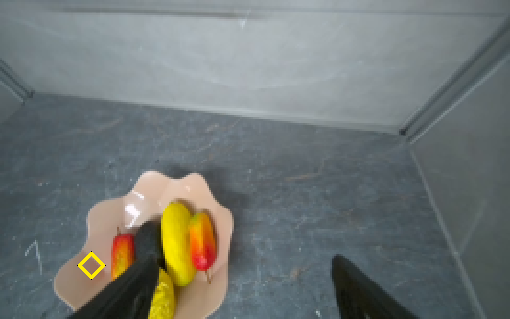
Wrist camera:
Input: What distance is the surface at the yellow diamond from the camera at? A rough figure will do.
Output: 279 mm.
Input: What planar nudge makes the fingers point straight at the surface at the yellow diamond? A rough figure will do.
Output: Left 242 mm, then down 178 mm.
